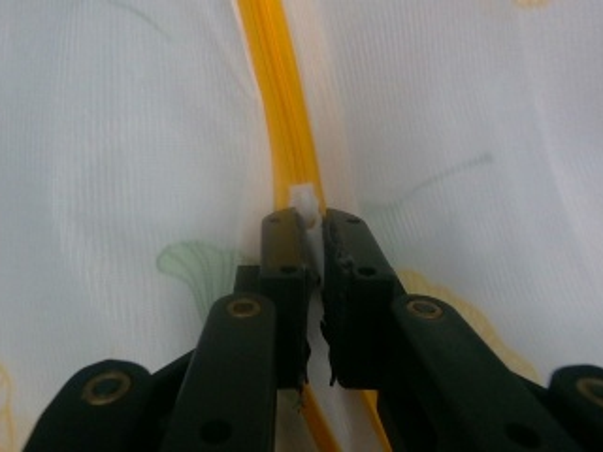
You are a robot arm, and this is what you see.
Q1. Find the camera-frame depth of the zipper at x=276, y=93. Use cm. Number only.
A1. 10.7

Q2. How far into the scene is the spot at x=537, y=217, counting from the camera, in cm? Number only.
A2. 12.5

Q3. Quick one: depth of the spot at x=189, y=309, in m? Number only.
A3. 0.096

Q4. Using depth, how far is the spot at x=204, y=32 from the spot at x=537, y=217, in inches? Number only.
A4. 4.3

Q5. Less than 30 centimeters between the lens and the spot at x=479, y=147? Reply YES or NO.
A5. YES.

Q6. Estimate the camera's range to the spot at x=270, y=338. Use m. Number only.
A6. 0.064

